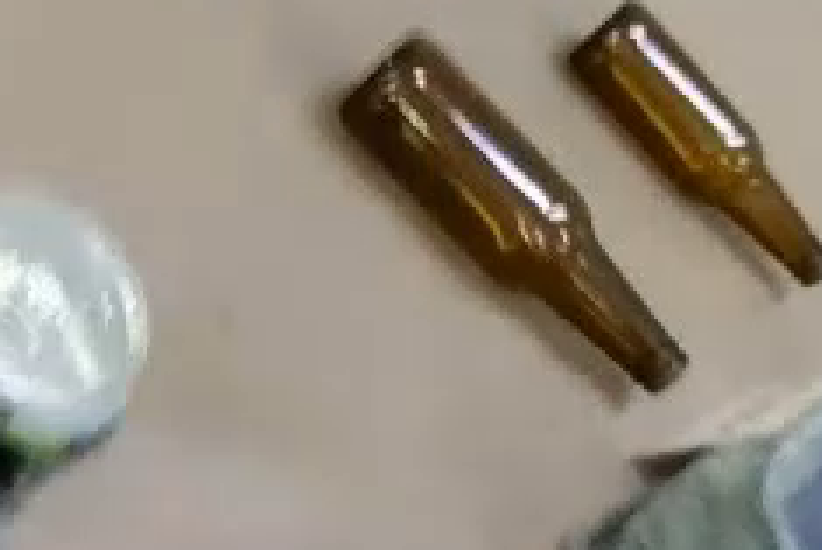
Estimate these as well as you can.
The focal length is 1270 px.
<question>7 cm of clearance, enough for the brown bottle at x=417, y=113? Write 1 for yes and 0 for no.</question>
<answer>1</answer>
<question>How far does the brown bottle at x=417, y=113 extend at its longest in cm? Digits only.</question>
<answer>19.2</answer>
<question>Camera-to-brown bottle at x=417, y=113 range in cm? Digits only.</question>
<answer>53.7</answer>
